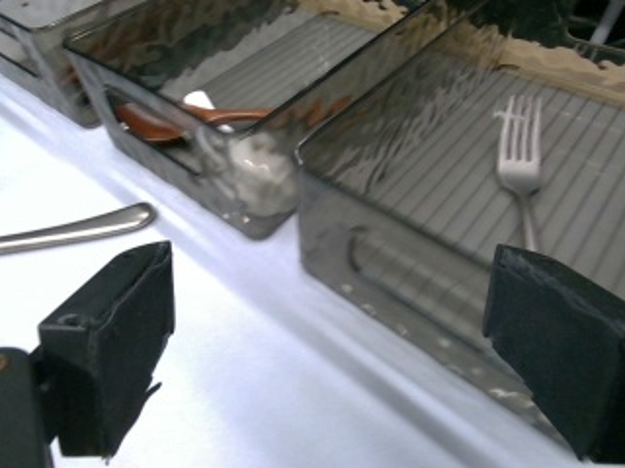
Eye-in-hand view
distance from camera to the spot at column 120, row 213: 0.25 metres.
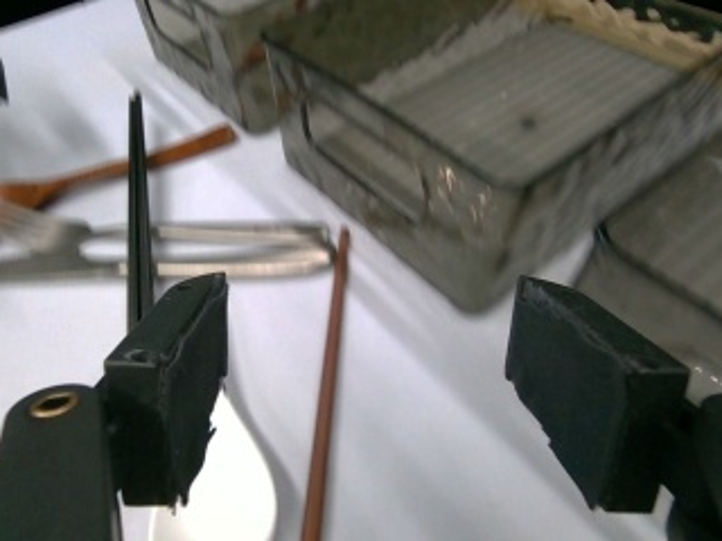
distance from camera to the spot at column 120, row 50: 0.38 metres.
